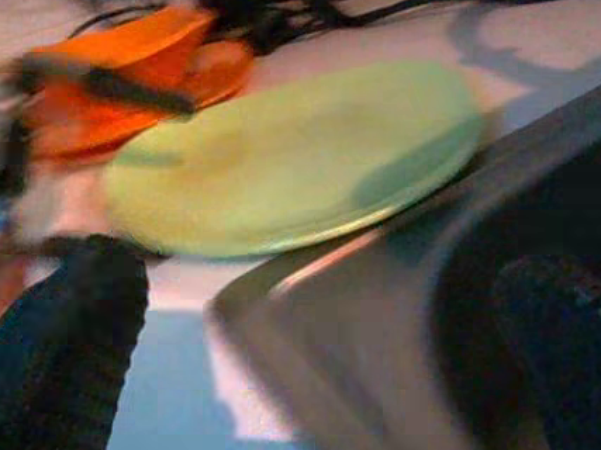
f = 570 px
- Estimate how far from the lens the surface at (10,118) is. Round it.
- 22 centimetres
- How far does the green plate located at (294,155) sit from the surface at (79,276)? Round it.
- 27 centimetres
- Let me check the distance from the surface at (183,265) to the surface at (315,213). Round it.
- 7 centimetres
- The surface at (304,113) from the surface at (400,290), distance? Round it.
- 21 centimetres
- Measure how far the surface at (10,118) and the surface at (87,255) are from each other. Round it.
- 16 centimetres
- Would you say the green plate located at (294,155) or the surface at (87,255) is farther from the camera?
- the green plate located at (294,155)
